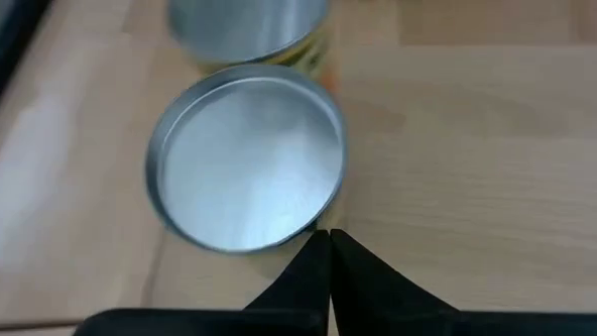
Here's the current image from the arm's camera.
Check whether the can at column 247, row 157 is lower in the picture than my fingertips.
No.
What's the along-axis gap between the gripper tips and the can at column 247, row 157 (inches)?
Ignoring sideways offset, the can at column 247, row 157 is ahead of the fingertips along the gripper's axis by 0.8 inches.
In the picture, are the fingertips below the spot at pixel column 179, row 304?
No.
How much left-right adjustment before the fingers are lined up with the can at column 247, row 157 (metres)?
The lateral move that lines the hand up with the can at column 247, row 157 is 0.028 metres left.
